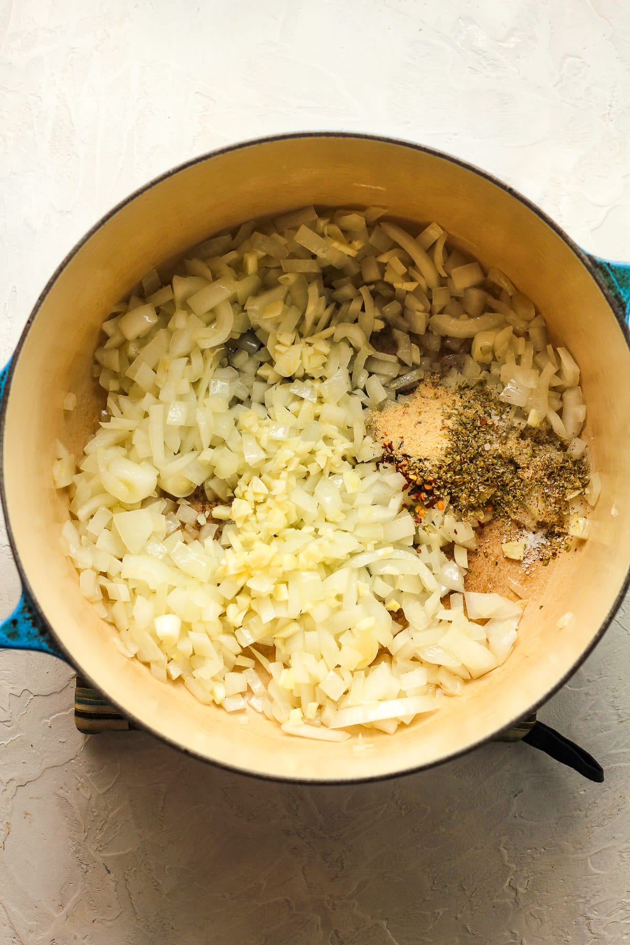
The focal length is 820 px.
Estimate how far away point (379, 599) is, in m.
0.314
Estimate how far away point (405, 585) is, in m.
0.309
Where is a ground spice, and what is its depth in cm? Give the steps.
Location: (478, 458)
Opposite edges: (374, 415), (570, 496)
Size in the image = √((570 - 374)² + (496 - 415)²) = 212 px
Real size ≈ 8.0 cm
Depth = focal length × real size / size in the image = 820 × 8.0 / 212 = 30.9 cm
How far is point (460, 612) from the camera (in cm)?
30.6
